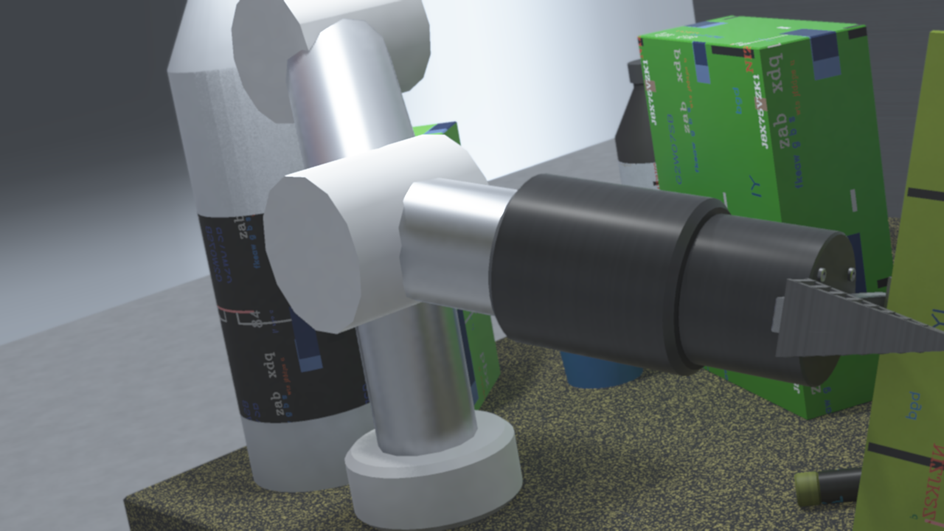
Operator: What distance separates point x=440, y=467 from the camera? I need it in cm.
Robot: Approximately 82.2 cm.
Operator: Between point x=658, y=376 and point x=434, y=257, which is further from where the shot was taken?
Robot: Point x=658, y=376.
Operator: Range to point x=854, y=192? I need it in cm.
Robot: Approximately 87.9 cm.
Operator: what is distance of point x=835, y=15 to the camera
I need it in cm.
Robot: Approximately 346.5 cm.
Operator: Given point x=310, y=473 and point x=132, y=485, return the one farther from the camera.
Robot: Point x=132, y=485.
